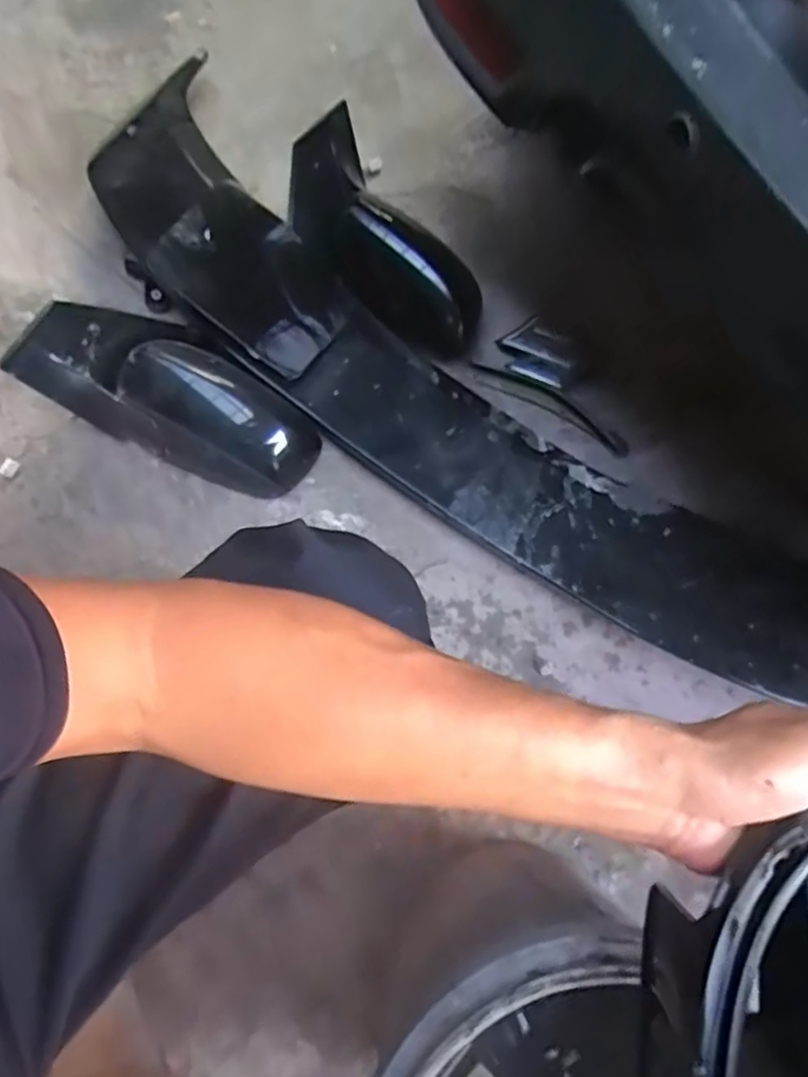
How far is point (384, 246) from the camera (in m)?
0.824
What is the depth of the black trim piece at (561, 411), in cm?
88.7
